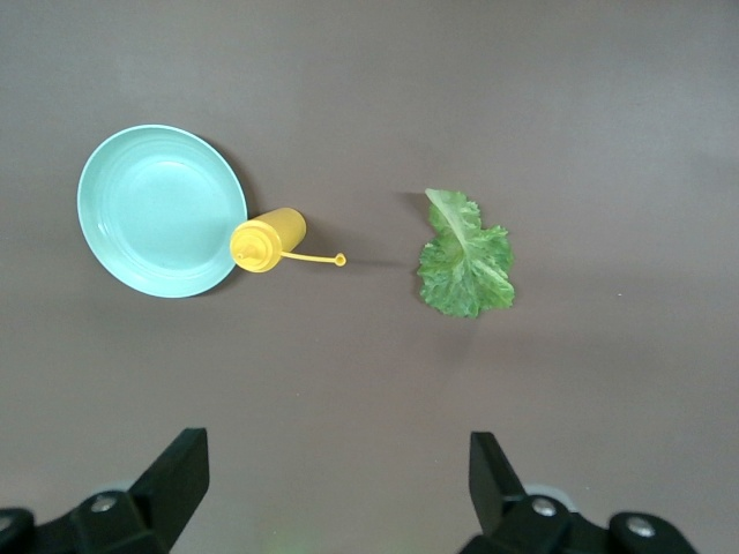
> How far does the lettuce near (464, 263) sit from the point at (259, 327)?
Best guess: 26.9 cm.
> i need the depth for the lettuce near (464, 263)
52.1 cm.
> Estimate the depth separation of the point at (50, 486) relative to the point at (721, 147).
It's 14.6 cm farther away.
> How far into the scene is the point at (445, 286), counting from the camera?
The depth is 53.5 cm.
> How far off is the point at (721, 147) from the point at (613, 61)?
~15.8 cm
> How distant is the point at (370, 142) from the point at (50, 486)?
I'd say 66.6 cm.
